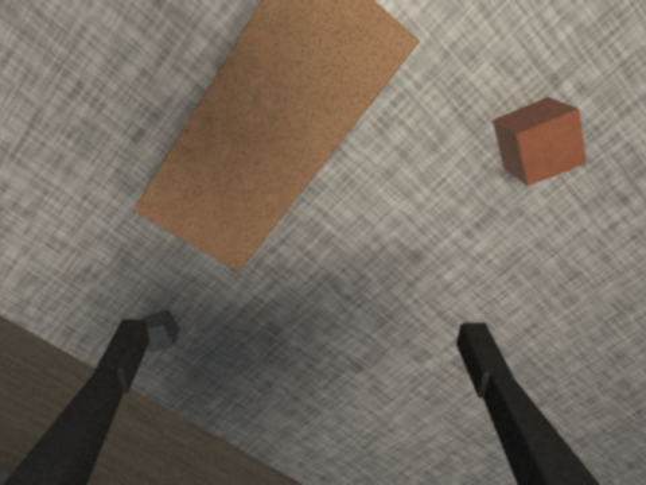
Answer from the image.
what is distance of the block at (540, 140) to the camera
The block at (540, 140) lies at roughly 29.9 cm from the camera.
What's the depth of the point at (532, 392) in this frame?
Looking through the camera, the point at (532, 392) is about 46.1 cm away.
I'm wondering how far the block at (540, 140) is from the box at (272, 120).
Straight-line distance, the box at (272, 120) to the block at (540, 140): 17.3 cm.
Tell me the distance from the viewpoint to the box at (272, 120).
Seen from the camera, the box at (272, 120) lies at a depth of 23.9 cm.
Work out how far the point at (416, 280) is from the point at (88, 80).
The point at (88, 80) lies at a distance from the point at (416, 280) of about 28.6 cm.
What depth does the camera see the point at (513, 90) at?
The distance between the lens and the point at (513, 90) is 32.1 cm.
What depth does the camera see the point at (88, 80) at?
The depth of the point at (88, 80) is 29.4 cm.
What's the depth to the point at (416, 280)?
The camera's distance to the point at (416, 280) comes out to 38.9 cm.
